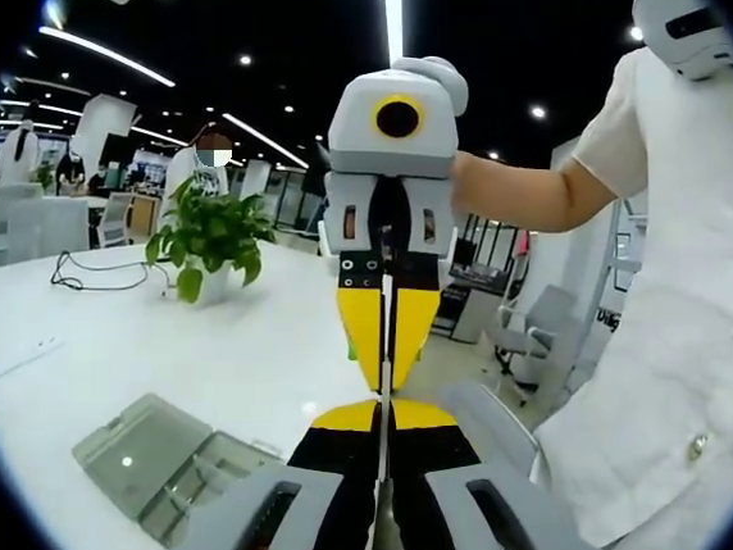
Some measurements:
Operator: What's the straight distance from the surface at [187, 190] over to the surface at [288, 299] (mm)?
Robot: 465
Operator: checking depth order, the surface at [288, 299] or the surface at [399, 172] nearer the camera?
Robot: surface at [399, 172]
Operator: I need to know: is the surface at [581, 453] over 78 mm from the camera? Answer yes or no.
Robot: yes
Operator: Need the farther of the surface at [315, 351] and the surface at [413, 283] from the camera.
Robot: surface at [315, 351]
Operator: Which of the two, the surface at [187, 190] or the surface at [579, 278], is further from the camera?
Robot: surface at [579, 278]
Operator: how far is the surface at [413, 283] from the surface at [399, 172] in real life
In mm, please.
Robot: 75
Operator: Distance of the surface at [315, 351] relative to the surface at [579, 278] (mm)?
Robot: 2039
